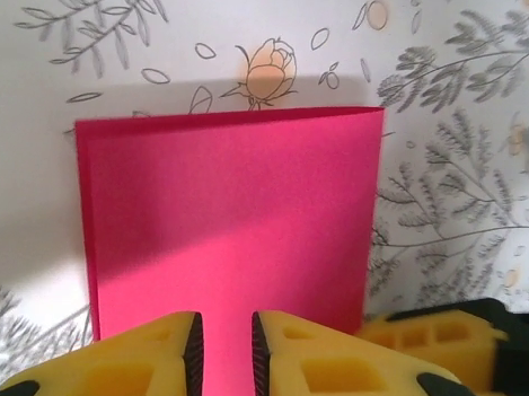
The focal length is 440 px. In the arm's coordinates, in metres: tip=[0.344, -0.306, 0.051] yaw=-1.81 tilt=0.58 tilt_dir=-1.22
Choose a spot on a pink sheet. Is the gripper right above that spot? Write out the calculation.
Pink sheet: at (226, 213)
Spot straight below the gripper: (178, 287)
Gap right in the picture ≈ 0.014 m
Gap up in the picture ≈ 0.019 m
Picture right, in the arm's axes = (cos(yaw), sin(yaw)) = (cos(-1.81), sin(-1.81)) = (-0.237, -0.972)
Picture up, in the arm's axes = (-sin(yaw), cos(yaw)) = (0.972, -0.237)
Move = gap right * picture right + gap up * picture up = 0.014 * (-0.237, -0.972) + 0.019 * (0.972, -0.237) = (0.015, -0.018) m
New position = tip + move = (0.344, -0.306) + (0.015, -0.018) = (0.359, -0.324) m
Distance to move = sqrt(0.015^2 + (-0.018)^2) = 0.023 m
Lined up (within 0.02 m)? 0.023 >= 0.02, so no
